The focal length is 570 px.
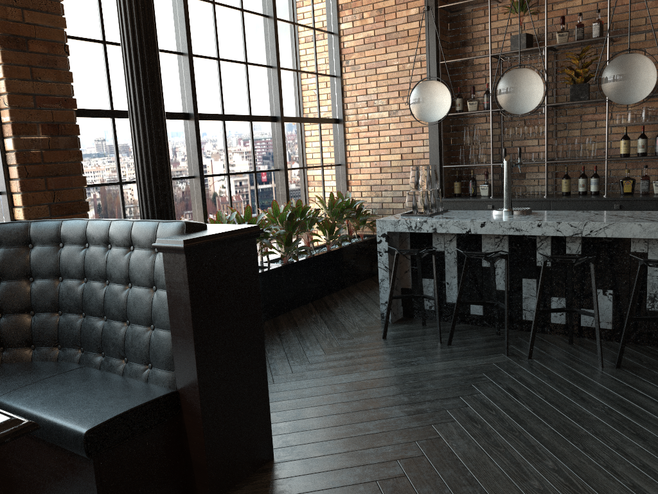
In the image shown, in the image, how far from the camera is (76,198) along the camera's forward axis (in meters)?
4.01

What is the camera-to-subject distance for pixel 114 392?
2.43m

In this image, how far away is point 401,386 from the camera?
140 inches

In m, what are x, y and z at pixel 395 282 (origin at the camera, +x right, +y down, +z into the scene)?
(0.57, 0.31, 4.92)

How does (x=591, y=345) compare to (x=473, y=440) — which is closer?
(x=473, y=440)

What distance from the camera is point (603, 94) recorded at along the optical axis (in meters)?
5.78

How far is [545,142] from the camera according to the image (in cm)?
616

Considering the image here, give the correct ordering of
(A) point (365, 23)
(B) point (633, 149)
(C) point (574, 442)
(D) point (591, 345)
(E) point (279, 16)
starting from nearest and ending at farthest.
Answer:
(C) point (574, 442) < (D) point (591, 345) < (B) point (633, 149) < (E) point (279, 16) < (A) point (365, 23)

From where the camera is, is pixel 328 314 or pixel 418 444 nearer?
pixel 418 444

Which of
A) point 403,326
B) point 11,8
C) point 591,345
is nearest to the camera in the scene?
point 11,8

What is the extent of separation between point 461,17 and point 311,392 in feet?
15.8

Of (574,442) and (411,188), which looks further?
(411,188)

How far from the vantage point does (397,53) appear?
6.53 m

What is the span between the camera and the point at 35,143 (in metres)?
3.75

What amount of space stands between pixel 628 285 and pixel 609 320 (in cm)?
29

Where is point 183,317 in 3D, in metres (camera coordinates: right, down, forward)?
(-0.60, 0.29, 2.35)

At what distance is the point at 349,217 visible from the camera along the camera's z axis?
252 inches

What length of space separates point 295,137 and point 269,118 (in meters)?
0.49

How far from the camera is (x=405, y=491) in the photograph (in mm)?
2463

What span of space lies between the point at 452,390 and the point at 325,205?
3.19 meters

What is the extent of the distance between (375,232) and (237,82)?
2.54 m

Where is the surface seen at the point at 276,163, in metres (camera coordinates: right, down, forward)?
(-0.56, -0.90, 6.13)

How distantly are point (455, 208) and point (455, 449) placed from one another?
12.9ft
